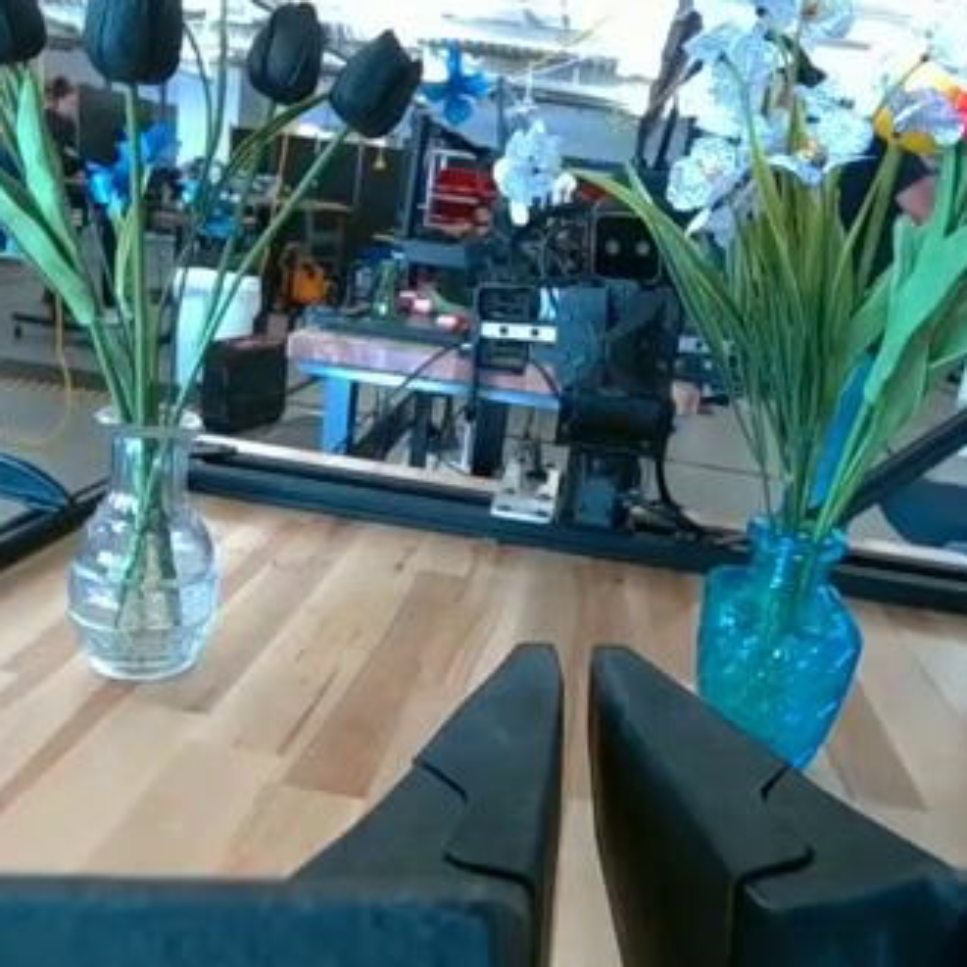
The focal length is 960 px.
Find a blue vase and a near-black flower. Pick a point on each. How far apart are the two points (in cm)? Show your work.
Blue vase: at (777, 627), depth ≈ 41.3 cm
Near-black flower: at (374, 89), depth ≈ 45.6 cm
Offset across the image ≈ 31.1 cm
Depth offset = 45.6 - 41.3 = 4.3 cm
Total distance = √(offset across the image² + depth offset²) = √(31.1² + 4.3²) = 31.4 cm
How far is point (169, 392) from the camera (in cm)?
46.6
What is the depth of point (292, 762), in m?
0.435
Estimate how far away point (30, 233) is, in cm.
41.1
